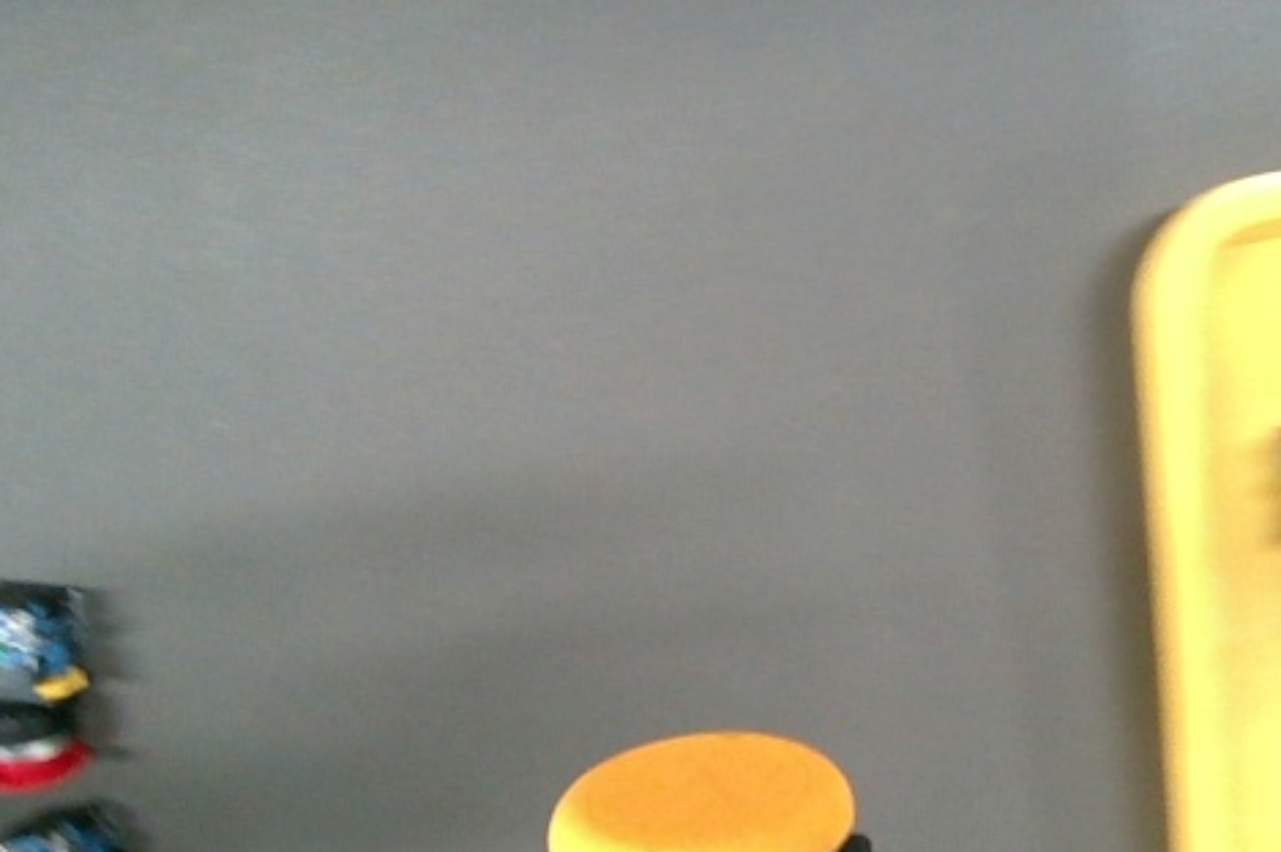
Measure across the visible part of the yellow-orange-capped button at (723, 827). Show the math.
True span ≈ 3.9 cm
Edges: (550, 827), (850, 827)
Apparent span = 850 - 550 = 300 px
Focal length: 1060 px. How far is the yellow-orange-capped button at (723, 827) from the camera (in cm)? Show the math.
Distance = focal length * true span / apparent span = 1060 * 3.9 / 300 = 13.8 cm
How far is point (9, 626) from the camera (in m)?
0.401
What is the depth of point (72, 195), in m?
0.371
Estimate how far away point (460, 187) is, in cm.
36.4
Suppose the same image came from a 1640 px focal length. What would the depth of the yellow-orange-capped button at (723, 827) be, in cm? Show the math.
Distance = focal length * true span / apparent span = 1640 * 3.9 / 300 = 21.3 cm
